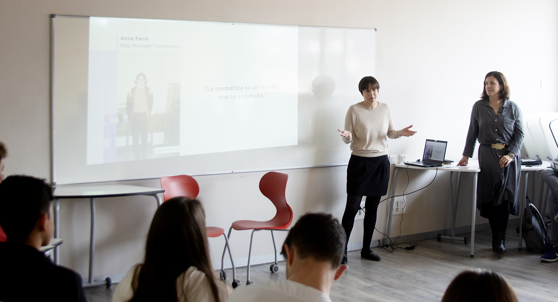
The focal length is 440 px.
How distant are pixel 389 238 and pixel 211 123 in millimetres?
2136

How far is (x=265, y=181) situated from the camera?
359 cm

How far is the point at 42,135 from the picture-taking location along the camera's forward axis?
10.0ft

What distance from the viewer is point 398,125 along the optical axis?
4348mm

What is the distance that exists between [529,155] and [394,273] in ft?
8.33

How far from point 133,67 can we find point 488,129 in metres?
3.17

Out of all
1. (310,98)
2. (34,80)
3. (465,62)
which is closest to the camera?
(34,80)

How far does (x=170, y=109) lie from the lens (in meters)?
3.39

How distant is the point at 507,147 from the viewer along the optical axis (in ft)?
13.2

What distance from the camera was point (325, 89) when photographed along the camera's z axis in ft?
13.0

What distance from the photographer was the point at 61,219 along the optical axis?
3.14 m

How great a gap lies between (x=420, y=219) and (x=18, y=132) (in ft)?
12.2

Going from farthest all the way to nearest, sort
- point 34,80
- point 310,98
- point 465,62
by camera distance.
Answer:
point 465,62 > point 310,98 > point 34,80

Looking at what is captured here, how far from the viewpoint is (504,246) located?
160 inches

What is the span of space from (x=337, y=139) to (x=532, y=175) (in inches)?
97.6

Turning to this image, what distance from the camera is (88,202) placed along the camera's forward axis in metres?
3.21

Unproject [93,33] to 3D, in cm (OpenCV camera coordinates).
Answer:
(-133, -84, 313)

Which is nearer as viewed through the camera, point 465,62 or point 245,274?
point 245,274

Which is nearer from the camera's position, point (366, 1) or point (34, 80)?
point (34, 80)

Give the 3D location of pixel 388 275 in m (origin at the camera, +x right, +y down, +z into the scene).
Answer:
(0.87, 0.98, 3.45)

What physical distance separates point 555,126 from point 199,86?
3.80 metres

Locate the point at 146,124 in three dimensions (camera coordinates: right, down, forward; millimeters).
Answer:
(-1014, -199, 3334)

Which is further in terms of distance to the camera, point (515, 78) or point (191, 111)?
point (515, 78)
